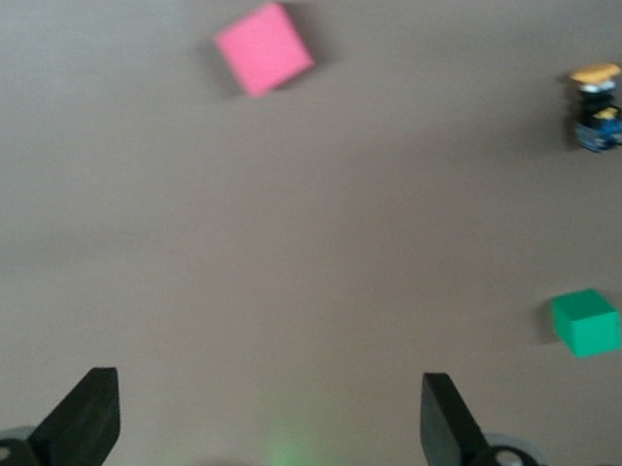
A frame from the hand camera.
how wide would u say the green cube @ (586,323) is
Give it in m. No need to be exact. Return JSON. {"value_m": 0.07}
What's the actual width across the pink cube @ (265,53)? Give it in m. No need to be exact. Return JSON. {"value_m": 0.06}
Out of the green cube @ (586,323) and the pink cube @ (265,53), which one is the farther away? Return JSON. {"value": "green cube"}
